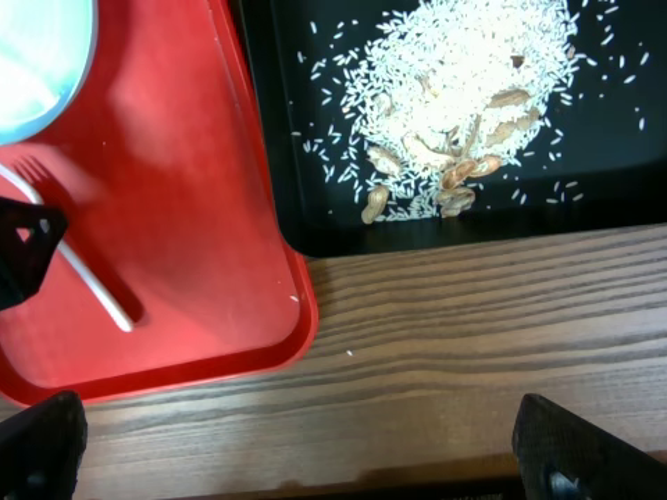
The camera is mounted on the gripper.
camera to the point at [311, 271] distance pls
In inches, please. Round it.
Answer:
13 inches
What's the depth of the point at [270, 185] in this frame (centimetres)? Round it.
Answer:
30 centimetres
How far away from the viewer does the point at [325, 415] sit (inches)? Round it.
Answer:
14 inches
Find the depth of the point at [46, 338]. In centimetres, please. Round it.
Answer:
36 centimetres
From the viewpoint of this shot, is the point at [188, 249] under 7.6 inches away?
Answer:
no
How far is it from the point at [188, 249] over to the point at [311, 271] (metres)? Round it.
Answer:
0.09 metres
